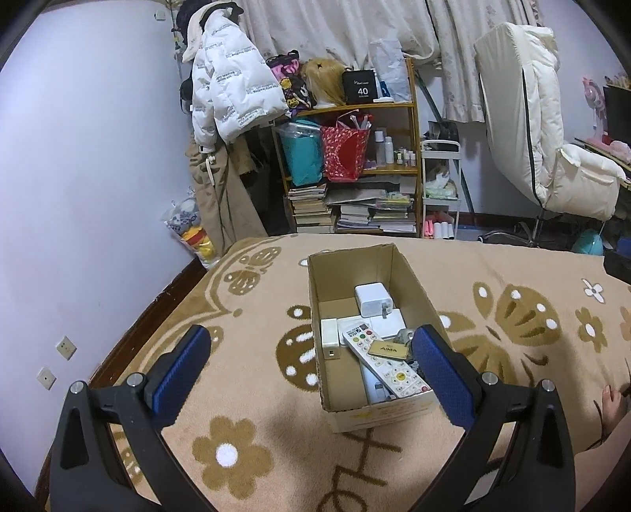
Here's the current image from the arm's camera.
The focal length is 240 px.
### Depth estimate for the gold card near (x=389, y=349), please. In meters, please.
0.281 m.

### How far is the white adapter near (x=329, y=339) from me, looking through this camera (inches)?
12.8 in.

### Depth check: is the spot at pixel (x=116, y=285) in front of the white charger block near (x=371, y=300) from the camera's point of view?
Nope.

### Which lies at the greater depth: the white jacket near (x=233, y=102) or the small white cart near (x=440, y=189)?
The small white cart.

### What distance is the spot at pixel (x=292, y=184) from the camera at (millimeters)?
1215 mm.

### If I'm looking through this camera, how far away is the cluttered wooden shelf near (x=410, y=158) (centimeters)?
104.4 cm.

